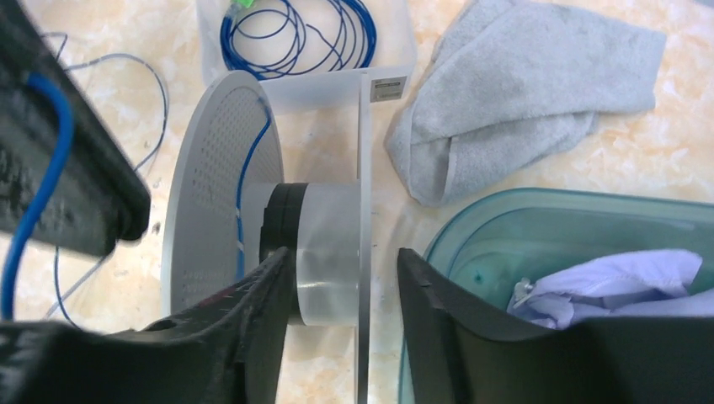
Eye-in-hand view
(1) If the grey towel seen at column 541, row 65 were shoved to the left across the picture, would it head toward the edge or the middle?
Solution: the middle
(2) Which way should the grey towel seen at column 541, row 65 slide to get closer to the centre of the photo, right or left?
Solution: left
